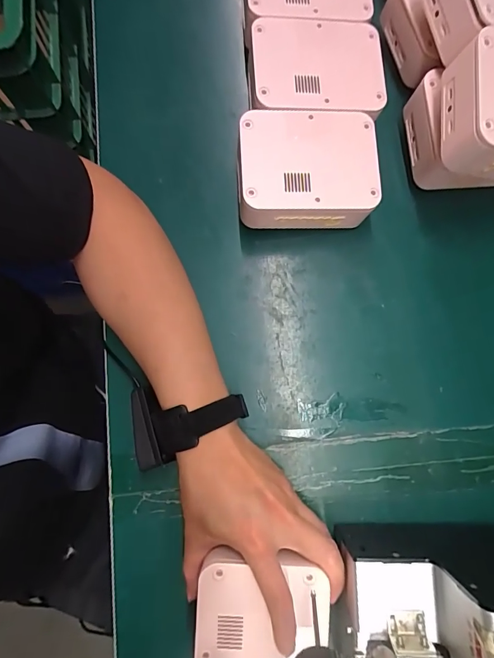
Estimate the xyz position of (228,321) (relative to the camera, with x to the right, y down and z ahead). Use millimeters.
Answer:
(-19, -8, 395)

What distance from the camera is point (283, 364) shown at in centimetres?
37.9

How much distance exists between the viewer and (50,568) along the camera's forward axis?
0.452 metres

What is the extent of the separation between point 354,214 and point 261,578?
1.015ft

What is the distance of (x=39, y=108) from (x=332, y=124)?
33.5 cm

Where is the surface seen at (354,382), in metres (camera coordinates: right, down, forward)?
(0.103, 0.052, 0.375)

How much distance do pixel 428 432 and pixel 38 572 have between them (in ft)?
1.491

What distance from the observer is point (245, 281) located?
398 mm

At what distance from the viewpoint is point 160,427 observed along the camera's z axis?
33.7cm

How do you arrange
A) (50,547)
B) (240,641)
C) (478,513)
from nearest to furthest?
(240,641) < (478,513) < (50,547)

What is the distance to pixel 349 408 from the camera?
0.371 meters

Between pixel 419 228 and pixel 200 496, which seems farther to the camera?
pixel 419 228

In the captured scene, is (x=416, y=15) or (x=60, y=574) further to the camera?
(x=60, y=574)

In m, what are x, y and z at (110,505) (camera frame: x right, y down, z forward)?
(-0.126, 0.163, 0.361)

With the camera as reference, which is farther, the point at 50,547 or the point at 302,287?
the point at 50,547

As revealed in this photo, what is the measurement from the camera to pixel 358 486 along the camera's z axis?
0.358m

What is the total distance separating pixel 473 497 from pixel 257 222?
31.9 centimetres

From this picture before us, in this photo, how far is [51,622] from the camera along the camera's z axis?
3.733 ft

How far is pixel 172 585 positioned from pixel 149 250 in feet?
0.987

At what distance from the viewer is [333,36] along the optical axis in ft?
1.287

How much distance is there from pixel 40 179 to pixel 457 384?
0.390 m

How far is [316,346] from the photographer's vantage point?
38.4cm

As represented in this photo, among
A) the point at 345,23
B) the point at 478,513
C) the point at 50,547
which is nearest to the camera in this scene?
the point at 478,513
